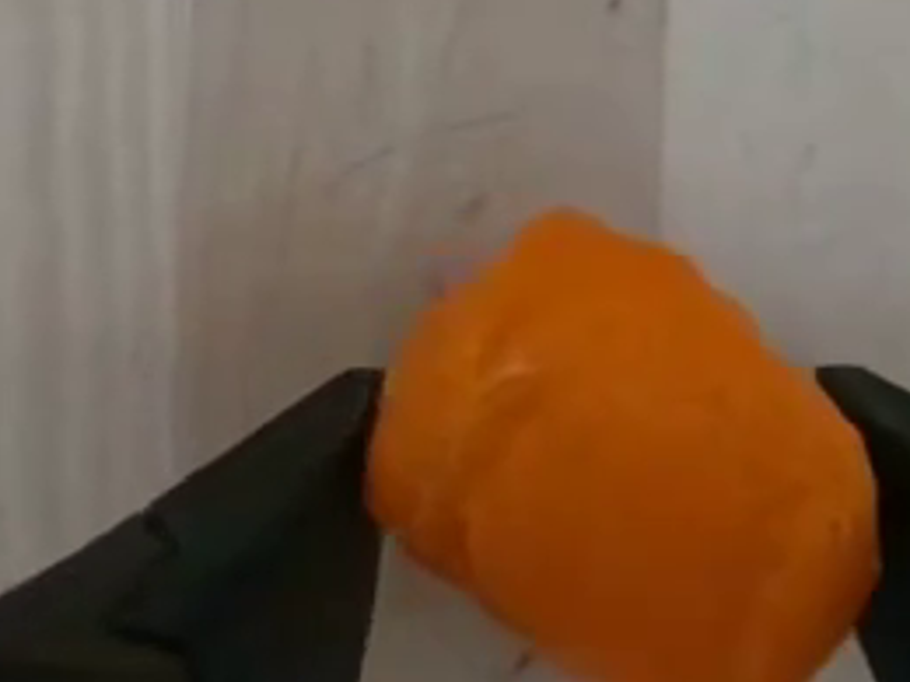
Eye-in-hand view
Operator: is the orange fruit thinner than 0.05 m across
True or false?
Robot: True.
